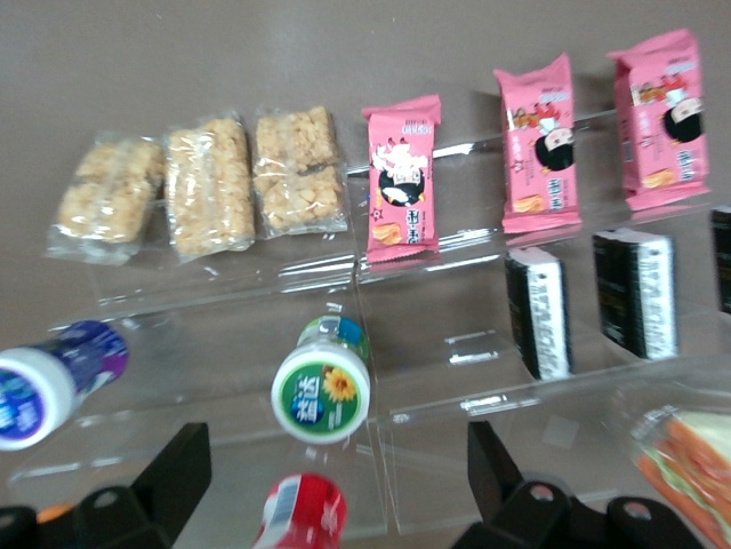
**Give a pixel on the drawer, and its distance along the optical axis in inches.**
No drawer in view, so I can't say.

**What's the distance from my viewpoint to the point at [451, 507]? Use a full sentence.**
Measured from the camera, the point at [451, 507] is 17.1 inches away.

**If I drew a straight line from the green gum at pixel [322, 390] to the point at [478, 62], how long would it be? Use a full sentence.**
The vector from the green gum at pixel [322, 390] to the point at [478, 62] has a length of 11.8 inches.

